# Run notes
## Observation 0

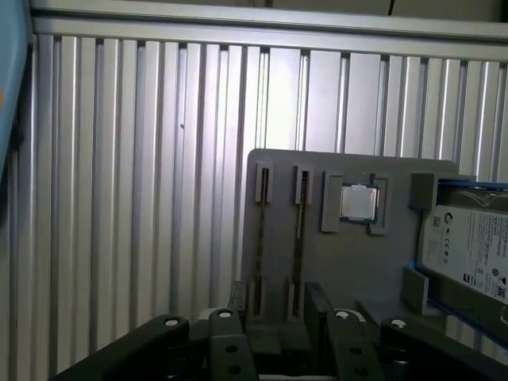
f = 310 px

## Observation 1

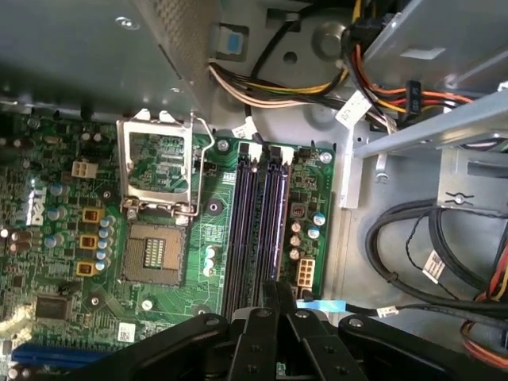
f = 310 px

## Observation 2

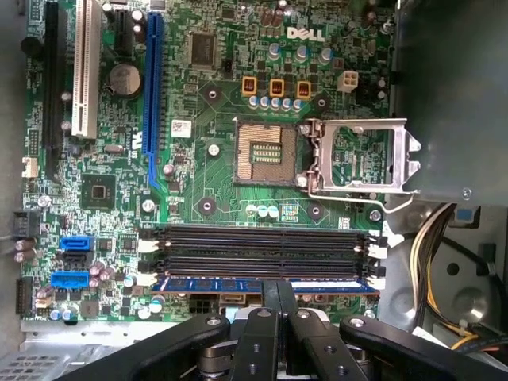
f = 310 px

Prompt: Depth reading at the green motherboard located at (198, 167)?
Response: About 211 millimetres from the camera.

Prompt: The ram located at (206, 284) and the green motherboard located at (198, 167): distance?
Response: 76 millimetres or so.

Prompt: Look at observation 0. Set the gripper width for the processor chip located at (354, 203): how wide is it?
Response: It's about 32 millimetres across.

